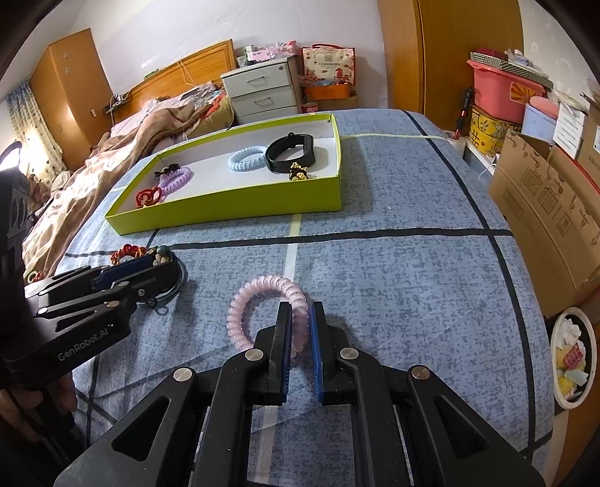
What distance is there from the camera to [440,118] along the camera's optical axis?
28.98 inches

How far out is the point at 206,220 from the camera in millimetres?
197

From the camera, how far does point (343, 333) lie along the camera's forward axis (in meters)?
0.093

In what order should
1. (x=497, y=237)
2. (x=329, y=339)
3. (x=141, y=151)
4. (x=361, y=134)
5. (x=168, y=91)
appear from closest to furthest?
(x=329, y=339) → (x=497, y=237) → (x=361, y=134) → (x=141, y=151) → (x=168, y=91)

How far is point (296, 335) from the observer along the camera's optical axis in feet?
0.383

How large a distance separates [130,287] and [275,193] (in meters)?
0.120

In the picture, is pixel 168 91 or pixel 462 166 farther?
pixel 168 91

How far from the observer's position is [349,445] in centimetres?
7.9

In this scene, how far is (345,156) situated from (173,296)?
0.690ft

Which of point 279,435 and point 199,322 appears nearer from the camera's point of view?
point 279,435

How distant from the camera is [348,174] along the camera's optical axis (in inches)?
8.07

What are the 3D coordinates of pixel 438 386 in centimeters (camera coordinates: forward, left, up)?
(5.5, -4.5, -4.4)

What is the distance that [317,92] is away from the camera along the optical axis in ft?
4.019

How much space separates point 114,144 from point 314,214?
186.4cm

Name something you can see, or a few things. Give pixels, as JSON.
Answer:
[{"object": "pink coil bracelet", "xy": [263, 300]}]

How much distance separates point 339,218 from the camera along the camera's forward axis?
0.563 feet

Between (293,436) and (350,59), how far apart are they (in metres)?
1.661

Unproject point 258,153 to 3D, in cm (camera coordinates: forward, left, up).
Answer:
(26.6, 5.0, 12.3)
